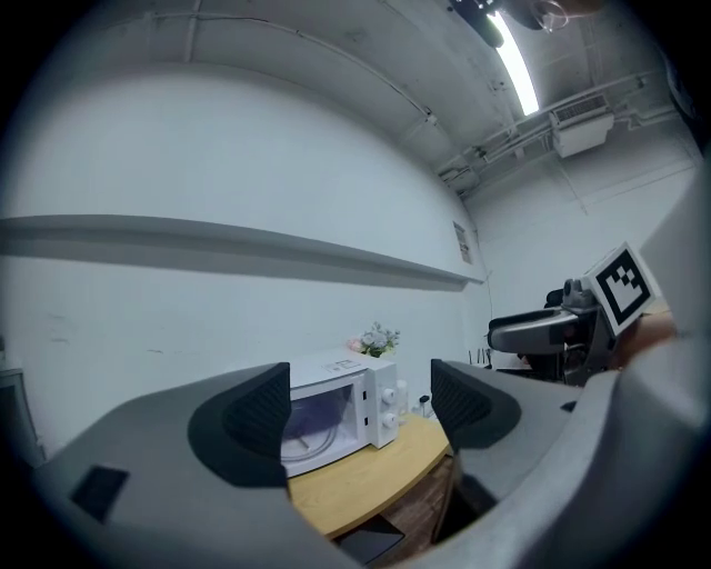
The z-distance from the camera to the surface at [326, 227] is 804 millimetres.
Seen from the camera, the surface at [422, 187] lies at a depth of 1640 millimetres.
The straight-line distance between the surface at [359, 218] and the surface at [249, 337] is 845 millimetres.
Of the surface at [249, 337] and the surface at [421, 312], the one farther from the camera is the surface at [421, 312].
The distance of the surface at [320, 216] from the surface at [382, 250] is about 418 millimetres.
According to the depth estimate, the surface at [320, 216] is 800 millimetres from the camera.
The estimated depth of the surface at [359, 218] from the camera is 953 millimetres.
